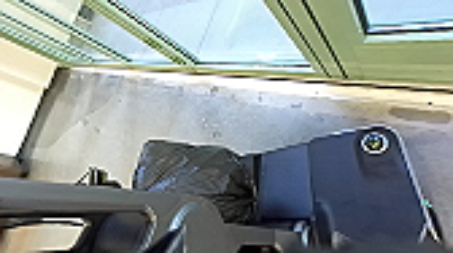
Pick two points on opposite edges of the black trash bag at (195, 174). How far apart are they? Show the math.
Actual size ≈ 31.9 cm
Edge pixels: (141, 154), (255, 196)
Size in the image = √((255 - 141)² + (196 - 154)²) = 121 px
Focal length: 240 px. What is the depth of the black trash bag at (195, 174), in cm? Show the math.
Distance from the camera = focal length · actual size / size in the image = 240 · 31.9 / 121 = 63.3 cm
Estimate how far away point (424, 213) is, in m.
0.508
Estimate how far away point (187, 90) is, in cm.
157.6
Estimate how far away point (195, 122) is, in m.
1.438
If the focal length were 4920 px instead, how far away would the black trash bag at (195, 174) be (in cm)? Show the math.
Distance from the camera = focal length · actual size / size in the image = 4920 · 31.9 / 121 = 1297.1 cm
